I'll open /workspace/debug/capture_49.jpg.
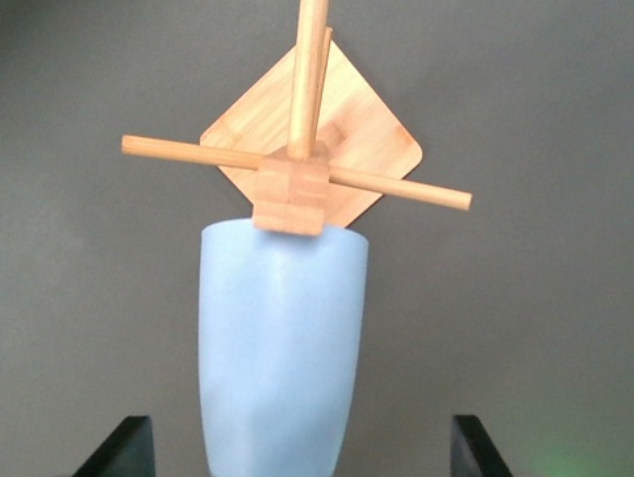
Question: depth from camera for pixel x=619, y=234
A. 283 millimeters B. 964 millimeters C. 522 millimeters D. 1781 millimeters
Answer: C

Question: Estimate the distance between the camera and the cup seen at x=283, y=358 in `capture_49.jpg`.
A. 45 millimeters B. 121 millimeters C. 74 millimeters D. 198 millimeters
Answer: D

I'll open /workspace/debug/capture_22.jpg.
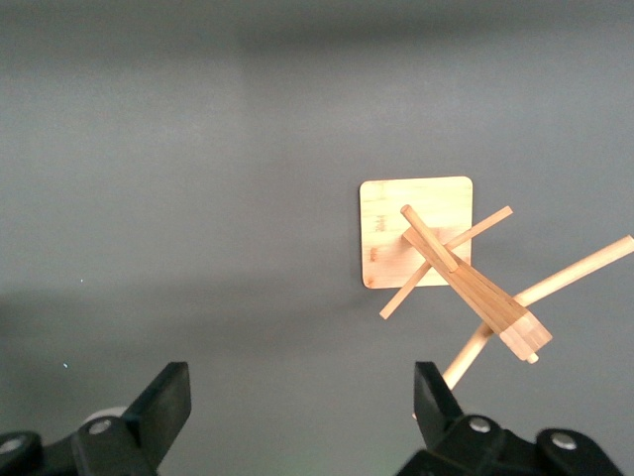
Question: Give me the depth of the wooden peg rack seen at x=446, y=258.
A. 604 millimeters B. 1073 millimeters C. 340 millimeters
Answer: C

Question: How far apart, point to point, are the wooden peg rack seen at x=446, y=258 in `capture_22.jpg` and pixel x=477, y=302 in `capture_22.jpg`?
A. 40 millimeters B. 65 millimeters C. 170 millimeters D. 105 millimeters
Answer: B

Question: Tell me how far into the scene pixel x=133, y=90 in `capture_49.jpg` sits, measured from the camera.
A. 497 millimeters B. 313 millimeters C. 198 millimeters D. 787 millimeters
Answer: A

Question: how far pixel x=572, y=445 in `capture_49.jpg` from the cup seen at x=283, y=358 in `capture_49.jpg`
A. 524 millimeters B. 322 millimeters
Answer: A

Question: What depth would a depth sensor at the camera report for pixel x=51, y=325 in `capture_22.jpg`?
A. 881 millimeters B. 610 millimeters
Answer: B

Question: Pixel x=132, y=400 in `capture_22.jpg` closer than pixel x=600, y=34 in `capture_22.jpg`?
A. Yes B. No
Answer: B

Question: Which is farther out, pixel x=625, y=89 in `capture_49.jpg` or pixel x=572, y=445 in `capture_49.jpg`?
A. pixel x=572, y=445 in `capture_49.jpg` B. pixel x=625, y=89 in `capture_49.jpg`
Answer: A

